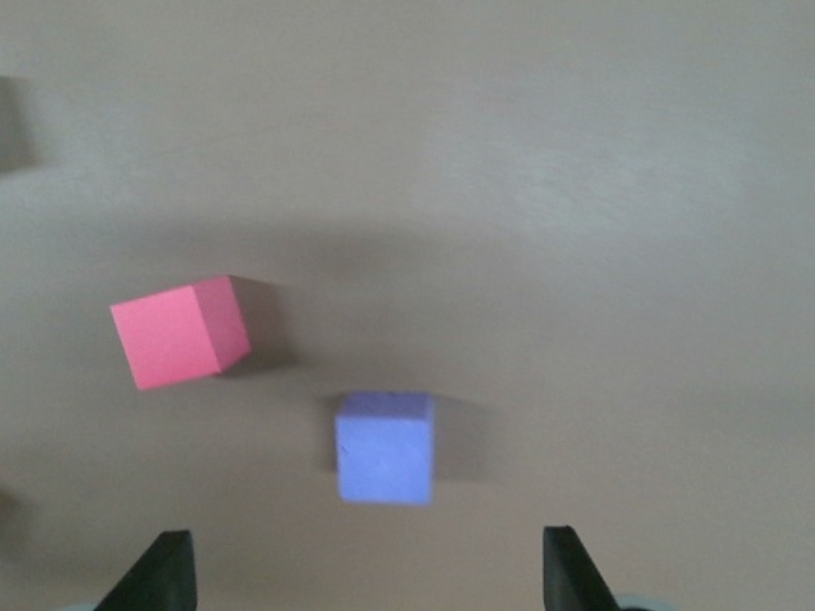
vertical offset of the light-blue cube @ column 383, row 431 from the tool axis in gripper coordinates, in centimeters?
3.6 down

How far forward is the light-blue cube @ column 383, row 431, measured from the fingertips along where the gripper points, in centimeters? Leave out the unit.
21.2

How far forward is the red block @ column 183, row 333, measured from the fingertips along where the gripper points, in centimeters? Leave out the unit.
21.7

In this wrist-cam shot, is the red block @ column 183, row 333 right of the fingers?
No.

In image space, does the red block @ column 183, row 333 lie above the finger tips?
Yes.

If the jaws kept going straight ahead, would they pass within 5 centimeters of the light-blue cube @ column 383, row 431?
Yes.

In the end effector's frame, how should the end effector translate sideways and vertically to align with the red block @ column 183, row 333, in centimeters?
13.1 left, 2.6 up

